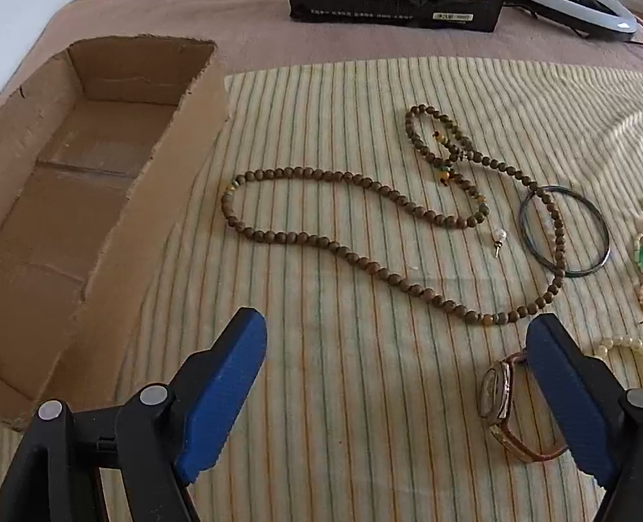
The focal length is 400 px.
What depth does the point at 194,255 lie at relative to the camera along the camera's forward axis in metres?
0.22

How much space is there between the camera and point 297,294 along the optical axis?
209mm

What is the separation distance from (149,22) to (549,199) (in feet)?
1.53

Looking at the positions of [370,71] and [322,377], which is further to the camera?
[370,71]

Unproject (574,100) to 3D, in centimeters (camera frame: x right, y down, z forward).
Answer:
(22.7, -14.4, 28.5)

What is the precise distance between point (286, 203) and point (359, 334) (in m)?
0.09

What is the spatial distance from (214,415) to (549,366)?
0.265 ft

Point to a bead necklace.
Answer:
[365, 250]

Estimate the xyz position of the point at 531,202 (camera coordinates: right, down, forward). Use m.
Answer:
(0.138, -0.037, 0.232)

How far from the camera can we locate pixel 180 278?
0.710 feet

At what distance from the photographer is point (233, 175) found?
252 millimetres

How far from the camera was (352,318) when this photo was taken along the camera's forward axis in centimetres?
20.1

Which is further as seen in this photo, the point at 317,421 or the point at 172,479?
the point at 317,421

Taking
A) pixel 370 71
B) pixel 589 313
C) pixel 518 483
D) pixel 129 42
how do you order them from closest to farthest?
pixel 518 483 < pixel 589 313 < pixel 129 42 < pixel 370 71

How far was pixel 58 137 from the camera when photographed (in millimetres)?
268

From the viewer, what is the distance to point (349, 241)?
22.4cm

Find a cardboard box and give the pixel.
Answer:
[38, 218]

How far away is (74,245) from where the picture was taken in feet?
0.72
